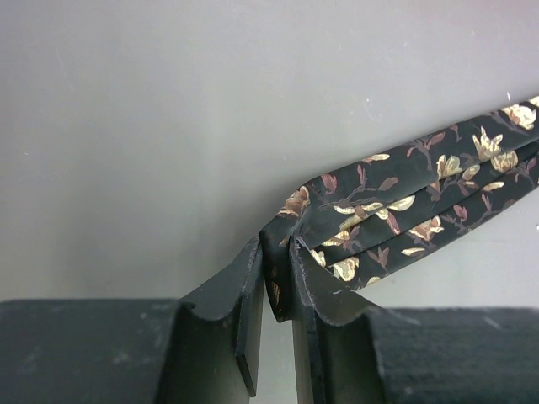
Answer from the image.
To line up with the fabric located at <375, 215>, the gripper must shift right.
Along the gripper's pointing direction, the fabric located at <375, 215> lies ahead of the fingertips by 3.2 centimetres.
